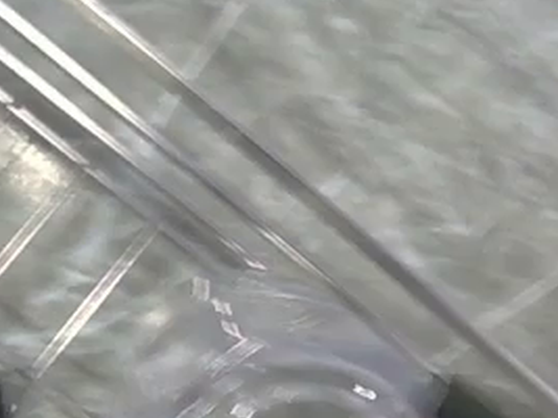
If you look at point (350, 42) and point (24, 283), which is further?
point (350, 42)

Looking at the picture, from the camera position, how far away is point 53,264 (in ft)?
0.91

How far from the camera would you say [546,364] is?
308 millimetres

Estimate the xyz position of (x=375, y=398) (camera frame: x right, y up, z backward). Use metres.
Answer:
(0.035, -0.069, -0.295)

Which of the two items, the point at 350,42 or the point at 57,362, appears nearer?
the point at 57,362

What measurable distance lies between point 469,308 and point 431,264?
0.071 feet

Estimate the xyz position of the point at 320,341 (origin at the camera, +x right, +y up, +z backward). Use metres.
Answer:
(0.015, -0.048, -0.293)

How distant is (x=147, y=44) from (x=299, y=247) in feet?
0.29

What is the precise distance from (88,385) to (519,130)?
0.18m

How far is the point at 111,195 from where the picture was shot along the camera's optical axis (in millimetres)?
285

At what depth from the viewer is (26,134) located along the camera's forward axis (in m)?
0.28

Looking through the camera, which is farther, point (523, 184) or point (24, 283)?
point (523, 184)

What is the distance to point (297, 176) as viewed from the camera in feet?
0.98

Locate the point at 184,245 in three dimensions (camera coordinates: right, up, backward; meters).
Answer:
(-0.033, -0.013, -0.288)

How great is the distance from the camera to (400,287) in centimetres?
30.1

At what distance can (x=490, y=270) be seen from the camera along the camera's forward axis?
308 millimetres

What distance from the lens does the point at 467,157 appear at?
311 millimetres

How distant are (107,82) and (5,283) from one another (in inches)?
3.05

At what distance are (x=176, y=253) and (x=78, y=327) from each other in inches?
1.66

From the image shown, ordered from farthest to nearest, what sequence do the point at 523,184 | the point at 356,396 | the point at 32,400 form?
the point at 523,184
the point at 356,396
the point at 32,400

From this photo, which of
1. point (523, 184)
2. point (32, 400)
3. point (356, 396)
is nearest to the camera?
point (32, 400)

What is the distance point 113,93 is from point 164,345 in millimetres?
89

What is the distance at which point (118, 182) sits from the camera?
0.28m
